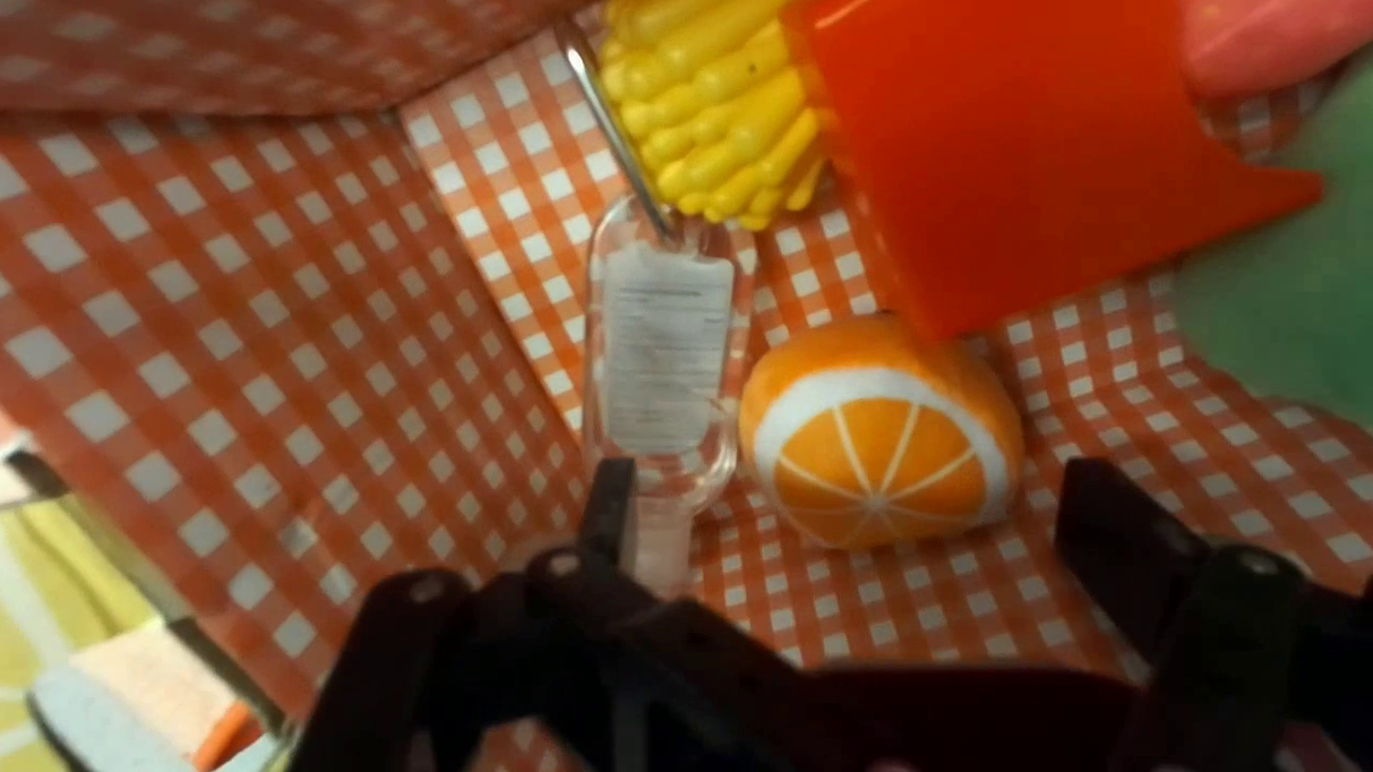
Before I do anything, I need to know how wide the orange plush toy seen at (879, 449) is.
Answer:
6.0 cm.
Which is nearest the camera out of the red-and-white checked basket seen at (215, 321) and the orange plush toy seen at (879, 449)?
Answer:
The red-and-white checked basket.
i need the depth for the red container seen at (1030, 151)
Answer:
12.8 cm.
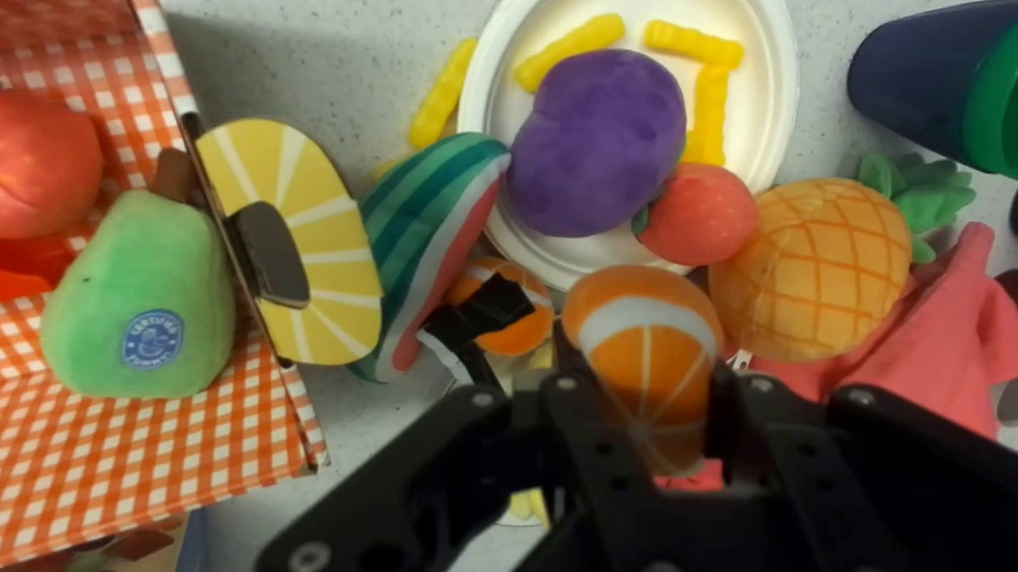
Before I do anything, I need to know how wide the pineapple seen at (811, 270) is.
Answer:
7.2 cm.
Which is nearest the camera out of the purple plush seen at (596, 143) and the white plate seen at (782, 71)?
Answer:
The purple plush.
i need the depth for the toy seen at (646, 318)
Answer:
14.5 cm.
